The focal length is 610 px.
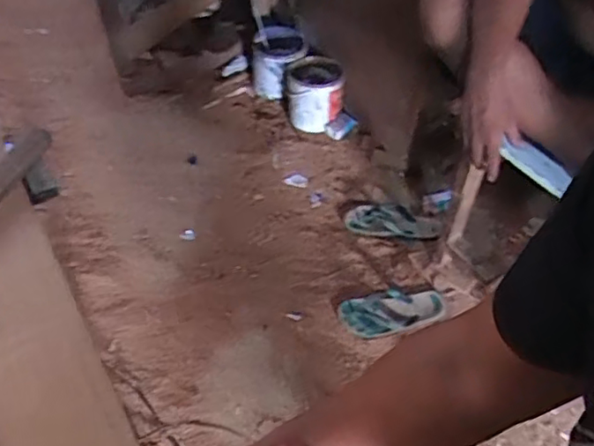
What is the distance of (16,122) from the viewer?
195.6 cm

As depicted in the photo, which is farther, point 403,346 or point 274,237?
point 274,237

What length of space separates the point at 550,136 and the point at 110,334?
1119 mm

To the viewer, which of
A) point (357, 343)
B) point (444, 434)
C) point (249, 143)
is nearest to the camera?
point (444, 434)

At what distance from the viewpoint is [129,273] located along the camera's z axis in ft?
5.400

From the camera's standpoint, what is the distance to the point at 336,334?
1.540m

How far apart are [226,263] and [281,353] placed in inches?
12.31

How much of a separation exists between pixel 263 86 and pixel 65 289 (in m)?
1.283

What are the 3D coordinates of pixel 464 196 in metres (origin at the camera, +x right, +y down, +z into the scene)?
(0.358, -0.056, 1.311)

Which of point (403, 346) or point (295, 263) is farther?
point (295, 263)

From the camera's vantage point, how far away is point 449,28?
1.007 metres

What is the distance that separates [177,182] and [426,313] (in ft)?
2.746

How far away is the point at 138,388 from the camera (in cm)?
144.4

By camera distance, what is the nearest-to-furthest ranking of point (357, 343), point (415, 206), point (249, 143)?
1. point (357, 343)
2. point (415, 206)
3. point (249, 143)

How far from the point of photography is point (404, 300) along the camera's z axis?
5.017 feet

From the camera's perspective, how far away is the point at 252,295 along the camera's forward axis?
162.1 centimetres

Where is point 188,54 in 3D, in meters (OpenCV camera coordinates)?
(-0.340, -0.528, 1.913)

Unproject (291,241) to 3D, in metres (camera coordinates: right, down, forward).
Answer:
(-0.016, 0.051, 1.718)

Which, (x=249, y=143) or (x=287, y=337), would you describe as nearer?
(x=287, y=337)

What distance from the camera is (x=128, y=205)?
5.885 ft

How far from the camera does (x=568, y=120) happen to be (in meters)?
1.029

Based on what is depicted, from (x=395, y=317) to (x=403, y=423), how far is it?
970 mm

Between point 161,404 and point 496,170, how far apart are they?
0.916 m
